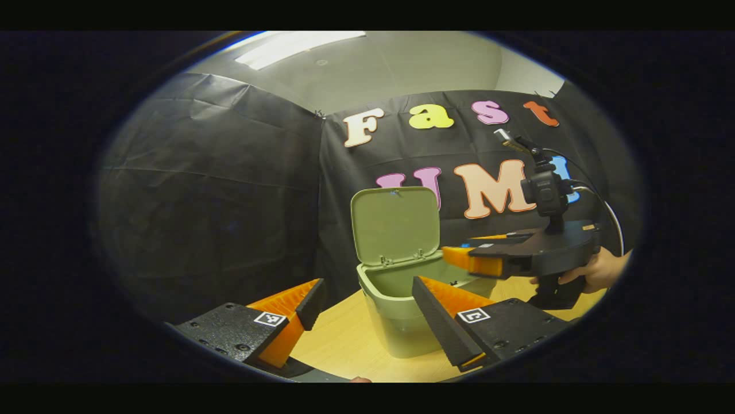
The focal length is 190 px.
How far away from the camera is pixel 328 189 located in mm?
1002

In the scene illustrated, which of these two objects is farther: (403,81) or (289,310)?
(403,81)

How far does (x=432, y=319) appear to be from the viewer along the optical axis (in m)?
0.090

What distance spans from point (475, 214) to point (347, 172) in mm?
701

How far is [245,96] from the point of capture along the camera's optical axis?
574mm

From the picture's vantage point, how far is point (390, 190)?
36.9cm

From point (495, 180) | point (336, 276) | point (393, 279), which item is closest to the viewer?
point (393, 279)

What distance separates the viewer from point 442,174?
747 millimetres

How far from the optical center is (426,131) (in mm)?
825

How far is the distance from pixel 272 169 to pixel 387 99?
2.903 ft

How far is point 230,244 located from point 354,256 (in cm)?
61.4

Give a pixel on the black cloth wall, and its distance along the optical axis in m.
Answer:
[218, 195], 0.471 m

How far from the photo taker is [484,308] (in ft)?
0.223

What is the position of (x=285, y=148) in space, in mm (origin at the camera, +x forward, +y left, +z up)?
(803, 417, 349)

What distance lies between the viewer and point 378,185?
2.920ft

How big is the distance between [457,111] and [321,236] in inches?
43.15

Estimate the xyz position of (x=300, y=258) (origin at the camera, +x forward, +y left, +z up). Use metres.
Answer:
(0.778, 0.312, -0.262)

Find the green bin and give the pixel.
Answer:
[402, 330]

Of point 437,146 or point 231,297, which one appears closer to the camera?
point 231,297

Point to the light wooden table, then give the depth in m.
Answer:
[344, 339], 0.355 m
